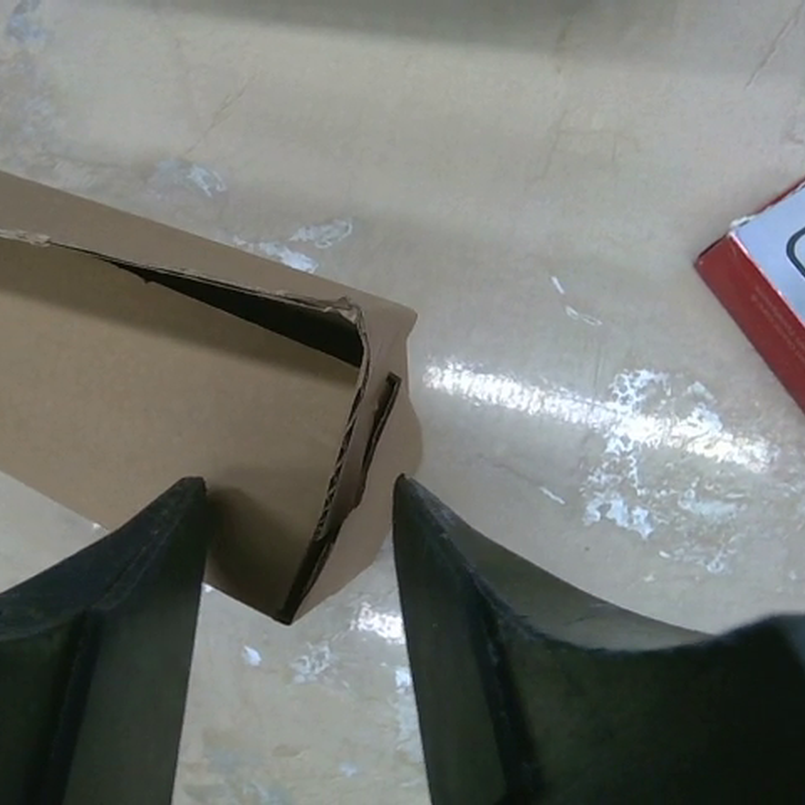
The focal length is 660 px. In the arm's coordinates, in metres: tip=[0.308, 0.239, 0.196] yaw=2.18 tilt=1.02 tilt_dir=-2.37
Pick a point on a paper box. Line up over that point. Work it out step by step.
Paper box: at (108, 353)
Going straight down, the gripper lands at: (298, 491)
Offset right in the picture ≈ -0.051 m
Offset up in the picture ≈ 0.035 m
Picture right, in the arm's axes = (cos(yaw), sin(yaw)) = (cos(2.18), sin(2.18)) = (-0.572, 0.820)
Picture up, in the arm's axes = (-sin(yaw), cos(yaw)) = (-0.820, -0.572)
Move = offset right × picture right + offset up × picture up = -0.051 × (-0.572, 0.820) + 0.035 × (-0.820, -0.572) = (0.000, -0.062) m
Target = tip + move = (0.308, 0.239) + (0.000, -0.062) = (0.308, 0.177) m
Length of the move = √(0.000² + (-0.062)²) = 0.062 m
Lined up before the move (within 0.02 m)? 0.062 ≥ 0.02, so no
